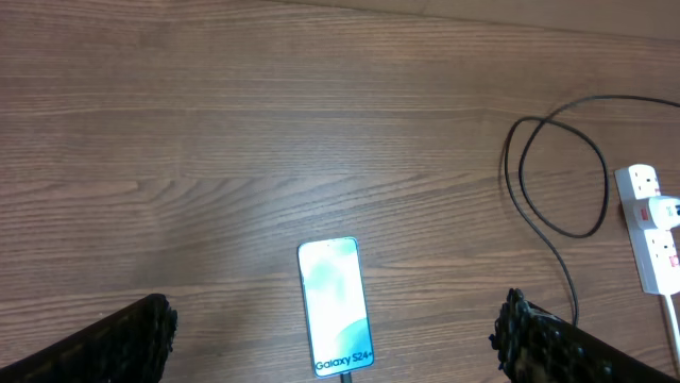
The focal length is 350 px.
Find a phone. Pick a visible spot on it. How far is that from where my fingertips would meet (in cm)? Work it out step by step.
Where the fingertips would meet: pixel (337, 314), depth: about 9.5 cm
Phone: pixel (341, 344), depth: about 41.2 cm
Forward = object depth - fingertip depth = 41.2 - 9.5 = 31.7 cm
Right of the fingertips: about 0.2 cm
Down from the fingertips: about 14.8 cm
Straight-line distance = sqrt(forward^2 + right^2 + down^2) = sqrt(31.7^2 + 0.2^2 + 14.8^2) = 35.0 cm
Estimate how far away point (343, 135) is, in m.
0.472
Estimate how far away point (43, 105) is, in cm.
38.9
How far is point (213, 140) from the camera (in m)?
0.428
